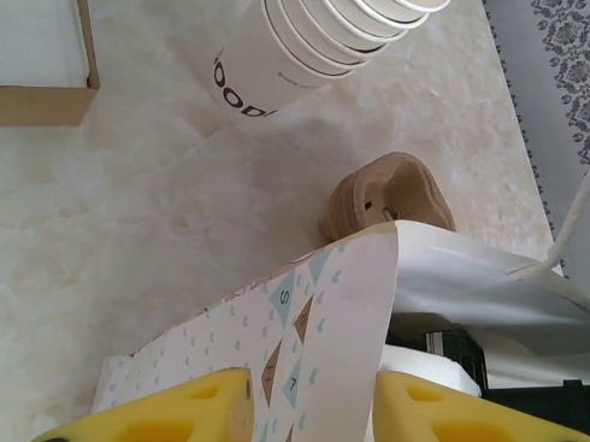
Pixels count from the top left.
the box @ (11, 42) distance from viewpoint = 26.8 centimetres
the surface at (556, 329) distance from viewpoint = 17.2 centimetres
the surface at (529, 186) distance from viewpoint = 65.4 centimetres
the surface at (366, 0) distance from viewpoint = 24.8 centimetres
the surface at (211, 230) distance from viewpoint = 36.6 centimetres
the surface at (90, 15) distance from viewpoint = 34.9 centimetres
